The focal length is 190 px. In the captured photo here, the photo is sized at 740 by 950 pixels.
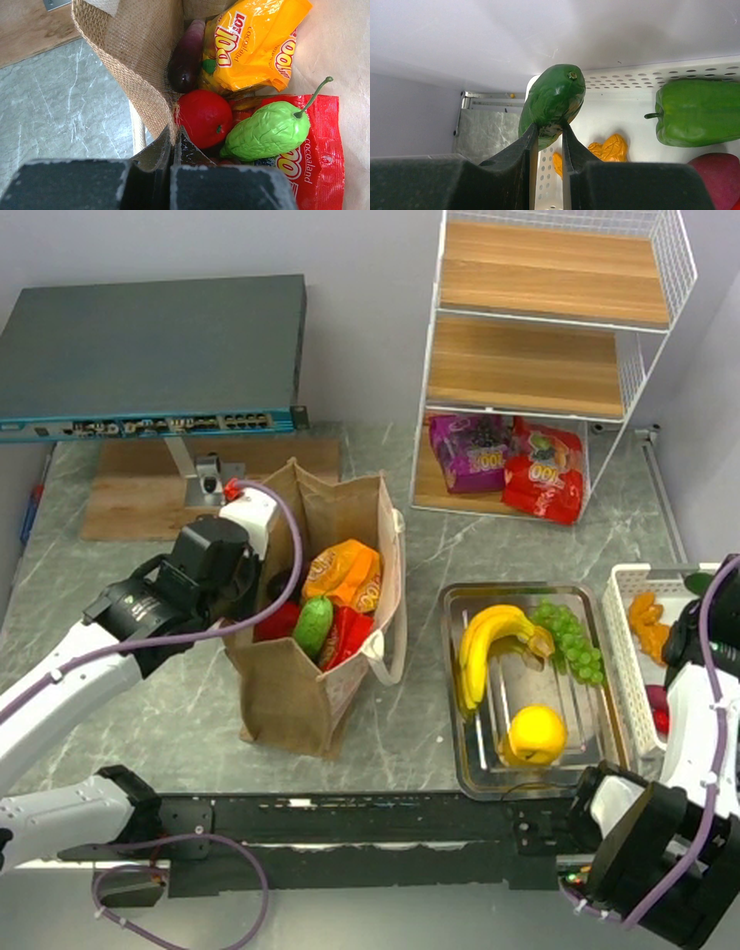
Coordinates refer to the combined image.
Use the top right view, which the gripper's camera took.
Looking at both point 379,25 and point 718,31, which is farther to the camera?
point 379,25

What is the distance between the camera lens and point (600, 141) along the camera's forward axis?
296 millimetres

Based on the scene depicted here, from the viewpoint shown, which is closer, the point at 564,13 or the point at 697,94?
the point at 564,13

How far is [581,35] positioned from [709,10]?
8.1 centimetres

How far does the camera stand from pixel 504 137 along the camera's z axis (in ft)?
1.422

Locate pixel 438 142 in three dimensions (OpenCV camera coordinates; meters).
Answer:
(-0.341, 0.109, 0.534)

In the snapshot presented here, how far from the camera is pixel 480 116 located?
1.651ft

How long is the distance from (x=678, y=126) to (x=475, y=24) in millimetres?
205

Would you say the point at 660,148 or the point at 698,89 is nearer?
the point at 698,89

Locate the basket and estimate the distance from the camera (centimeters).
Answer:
[653,76], 20.4 centimeters

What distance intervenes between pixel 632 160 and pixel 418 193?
0.895ft

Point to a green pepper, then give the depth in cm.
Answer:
[697,112], 17.5 cm

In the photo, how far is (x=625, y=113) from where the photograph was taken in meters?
0.279

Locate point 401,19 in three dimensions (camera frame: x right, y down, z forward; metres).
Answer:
(-0.132, -0.071, 0.157)

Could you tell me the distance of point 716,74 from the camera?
0.573ft

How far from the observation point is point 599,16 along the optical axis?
12.3 centimetres

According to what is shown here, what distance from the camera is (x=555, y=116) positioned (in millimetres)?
120

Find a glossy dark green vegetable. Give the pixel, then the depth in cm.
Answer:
(555, 96), 11.0 cm

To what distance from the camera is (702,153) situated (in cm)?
21.8

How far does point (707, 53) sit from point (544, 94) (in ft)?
0.467
